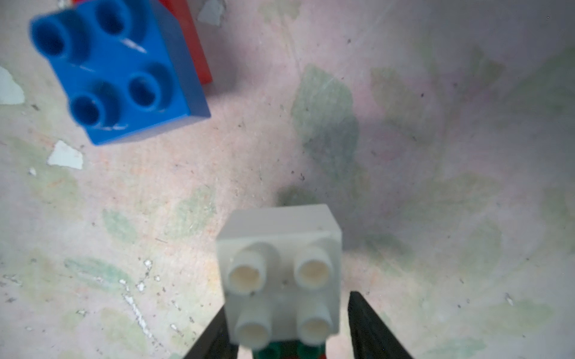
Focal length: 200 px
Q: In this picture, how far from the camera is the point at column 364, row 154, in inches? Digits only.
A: 4.1
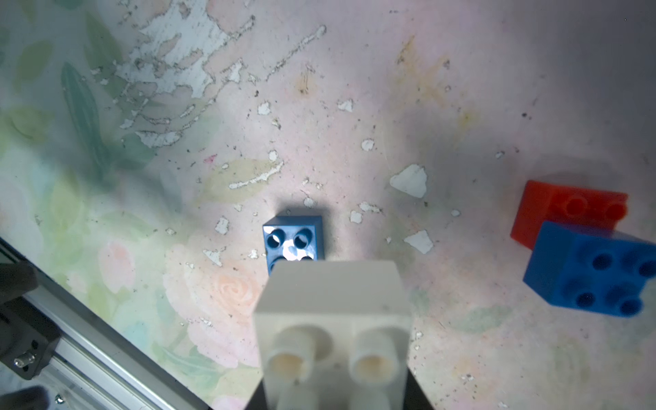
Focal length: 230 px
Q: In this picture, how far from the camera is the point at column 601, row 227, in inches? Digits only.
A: 4.2
